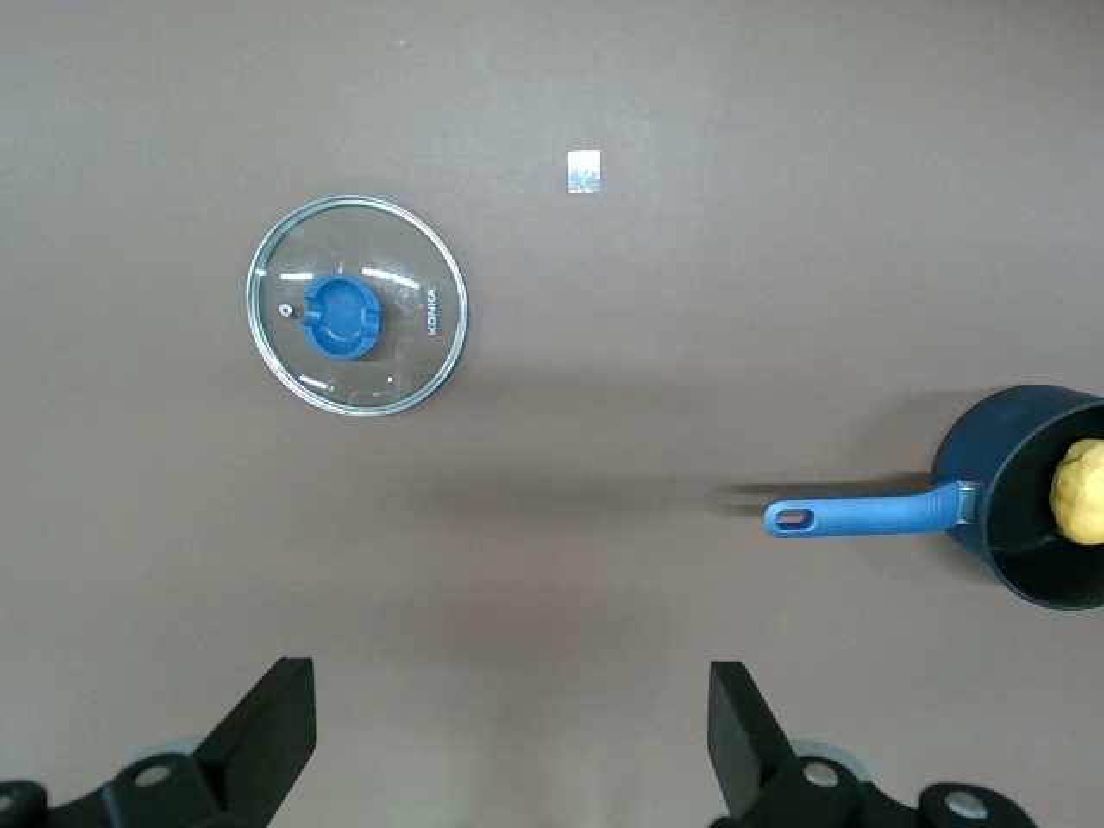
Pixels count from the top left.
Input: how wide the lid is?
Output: 16.9 centimetres.
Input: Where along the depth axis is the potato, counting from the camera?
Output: 51.8 centimetres.
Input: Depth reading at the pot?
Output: 56.4 centimetres.
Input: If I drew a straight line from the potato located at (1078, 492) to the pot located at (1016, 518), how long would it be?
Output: 5.6 centimetres.
